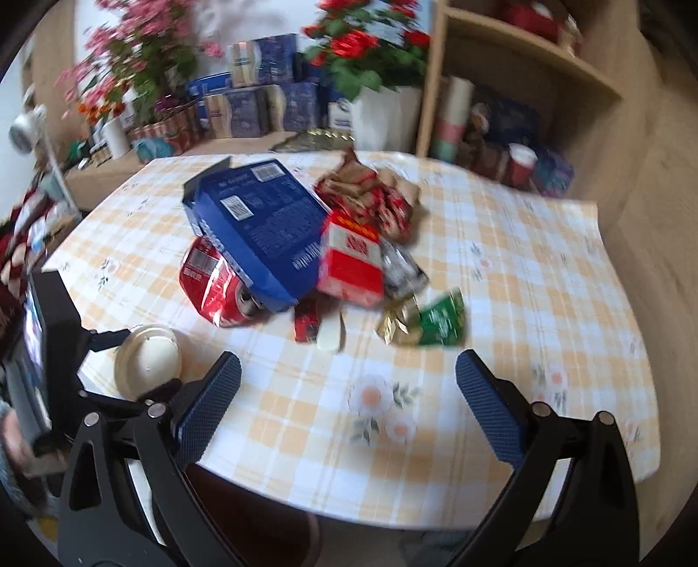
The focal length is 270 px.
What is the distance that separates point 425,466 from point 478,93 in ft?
2.50

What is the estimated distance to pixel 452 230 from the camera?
0.37m

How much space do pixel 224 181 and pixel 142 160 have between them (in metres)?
0.79

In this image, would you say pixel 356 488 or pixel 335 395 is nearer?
pixel 356 488

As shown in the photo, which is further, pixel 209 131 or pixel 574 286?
pixel 209 131

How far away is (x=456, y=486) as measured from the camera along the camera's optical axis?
15.9cm

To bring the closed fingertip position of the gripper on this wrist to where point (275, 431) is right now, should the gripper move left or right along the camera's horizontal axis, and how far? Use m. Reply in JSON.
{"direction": "left", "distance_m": 0.063}

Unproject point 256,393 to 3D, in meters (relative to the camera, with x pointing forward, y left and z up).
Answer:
(0.213, 0.083, -0.101)

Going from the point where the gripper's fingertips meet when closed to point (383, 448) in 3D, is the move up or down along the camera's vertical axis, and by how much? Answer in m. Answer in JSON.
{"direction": "down", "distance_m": 0.101}

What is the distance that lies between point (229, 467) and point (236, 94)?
874mm

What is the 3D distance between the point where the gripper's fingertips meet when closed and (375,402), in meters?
0.11

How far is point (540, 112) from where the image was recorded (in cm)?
54.8

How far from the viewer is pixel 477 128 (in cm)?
57.8

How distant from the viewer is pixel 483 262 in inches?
13.09

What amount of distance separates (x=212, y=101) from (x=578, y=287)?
1049 mm

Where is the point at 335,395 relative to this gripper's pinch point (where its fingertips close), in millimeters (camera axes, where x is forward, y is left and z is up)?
(88, 13, -64)

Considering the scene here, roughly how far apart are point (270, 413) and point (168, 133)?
2.773ft

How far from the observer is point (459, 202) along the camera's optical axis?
430 millimetres

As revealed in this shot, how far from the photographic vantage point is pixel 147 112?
0.70 m

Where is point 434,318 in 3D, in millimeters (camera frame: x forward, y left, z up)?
(239, -79, -36)

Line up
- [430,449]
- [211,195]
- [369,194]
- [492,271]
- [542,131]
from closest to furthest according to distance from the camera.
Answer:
[430,449] < [211,195] < [369,194] < [492,271] < [542,131]

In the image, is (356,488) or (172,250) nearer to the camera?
(356,488)

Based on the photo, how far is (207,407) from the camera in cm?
7.6

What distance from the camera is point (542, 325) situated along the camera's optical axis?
0.27 metres

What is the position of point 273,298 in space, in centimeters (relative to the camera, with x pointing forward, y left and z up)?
(21.5, 6.2, -1.6)

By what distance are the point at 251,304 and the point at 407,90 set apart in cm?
48.7

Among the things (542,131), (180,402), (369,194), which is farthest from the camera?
(542,131)
